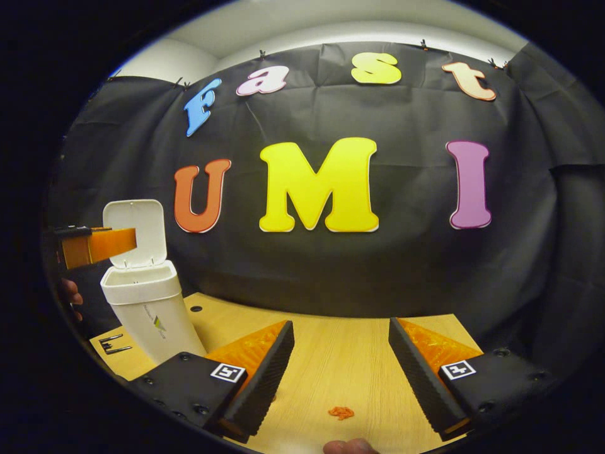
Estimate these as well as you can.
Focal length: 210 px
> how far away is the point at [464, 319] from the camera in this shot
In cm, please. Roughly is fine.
Looks like 50 cm.
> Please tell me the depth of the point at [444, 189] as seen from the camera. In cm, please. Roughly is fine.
The point at [444, 189] sits about 47 cm away.
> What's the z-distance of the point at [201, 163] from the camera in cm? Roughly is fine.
I'd estimate 71 cm.
